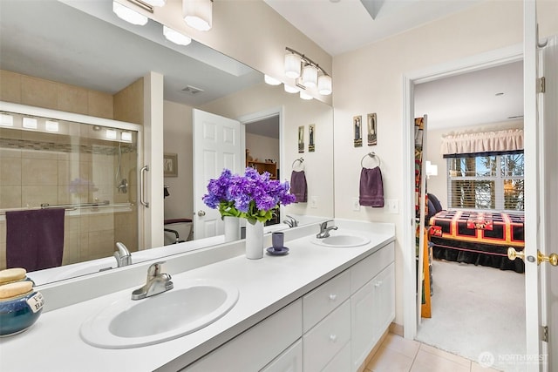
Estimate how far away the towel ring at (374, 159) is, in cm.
223.4
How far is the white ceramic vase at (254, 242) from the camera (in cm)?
147.4
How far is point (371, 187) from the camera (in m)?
2.178
